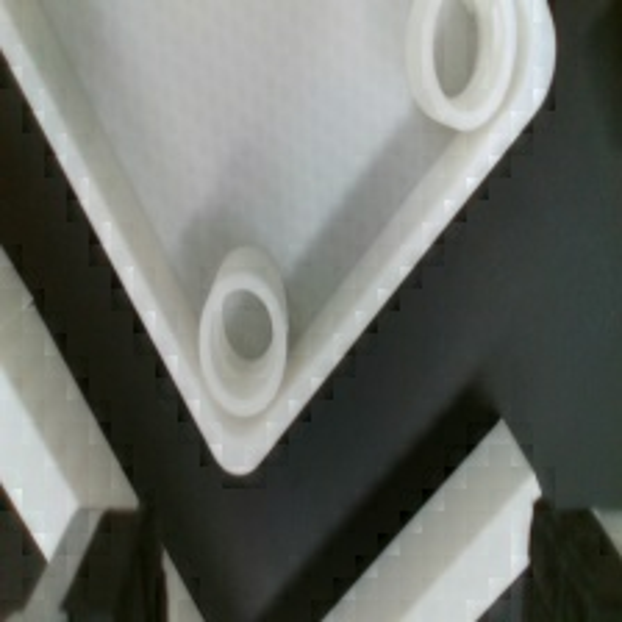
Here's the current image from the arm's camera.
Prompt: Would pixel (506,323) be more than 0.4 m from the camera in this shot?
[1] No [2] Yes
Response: 1

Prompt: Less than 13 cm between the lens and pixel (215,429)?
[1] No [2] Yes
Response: 1

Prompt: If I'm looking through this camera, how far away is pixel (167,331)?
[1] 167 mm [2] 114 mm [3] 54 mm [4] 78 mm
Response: 1

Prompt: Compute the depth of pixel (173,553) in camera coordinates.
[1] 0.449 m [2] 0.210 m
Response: 2

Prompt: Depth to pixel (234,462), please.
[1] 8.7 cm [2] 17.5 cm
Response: 2

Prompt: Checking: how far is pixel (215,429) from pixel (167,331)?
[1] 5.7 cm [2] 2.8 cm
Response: 2

